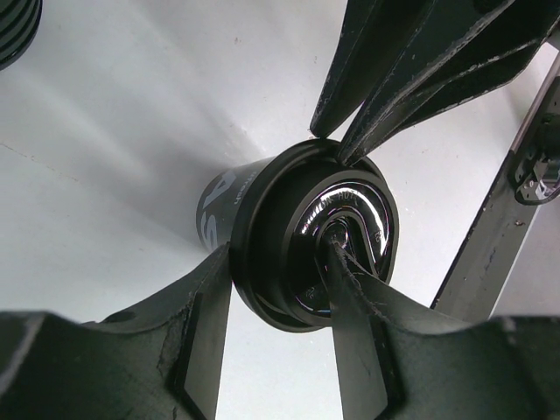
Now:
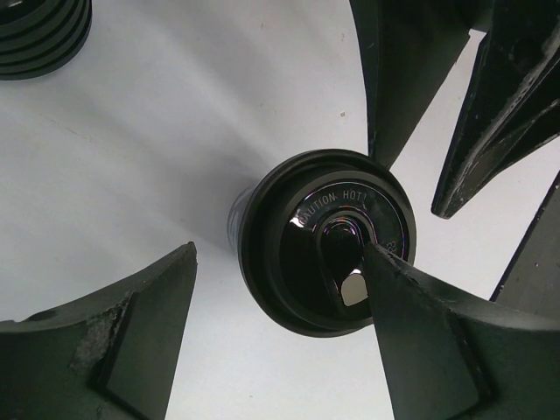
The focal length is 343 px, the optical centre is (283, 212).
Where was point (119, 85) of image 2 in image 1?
[71, 95]
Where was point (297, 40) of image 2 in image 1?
[272, 59]
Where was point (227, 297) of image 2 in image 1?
hidden
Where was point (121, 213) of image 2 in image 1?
[70, 244]
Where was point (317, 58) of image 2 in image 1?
[290, 78]
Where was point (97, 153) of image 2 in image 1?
[42, 175]
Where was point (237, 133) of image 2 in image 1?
[206, 155]
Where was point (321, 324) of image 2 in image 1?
moved
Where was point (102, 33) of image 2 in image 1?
[51, 31]
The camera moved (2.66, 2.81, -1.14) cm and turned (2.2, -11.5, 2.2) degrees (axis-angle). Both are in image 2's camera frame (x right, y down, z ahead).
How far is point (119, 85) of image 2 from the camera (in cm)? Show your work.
Match in image 1: (71, 95)
Lens distortion: small
With the camera's turn undone = (71, 95) rotated by (-2.2, 11.5, -2.2) degrees = (155, 126)
Disparity in y = 126 - 85 = 41 px
Pixels from centre = 126 - 212 = -86 px
Depth = (focal length × move down - pixels from centre × move ahead) / disparity = (343 × 2.81 - (-86) × (-1.14)) / 41 = (963.83 - 98.04) / 41 = 865.79 / 41 = 21.1 cm
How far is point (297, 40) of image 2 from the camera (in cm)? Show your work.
Match in image 1: (272, 59)
Lens distortion: small
With the camera's turn undone = (272, 59) rotated by (-2.2, 11.5, -2.2) degrees = (335, 72)
Disparity in x = 335 - 297 = 38 px
Pixels from centre = 335 - 283 = 52 px
Depth = (focal length × move right - pixels from centre × move ahead) / disparity = (343 × 2.66 - 52 × (-1.14)) / 38 = (912.38 - (-59.28)) / 38 = 971.66 / 38 = 25.6 cm
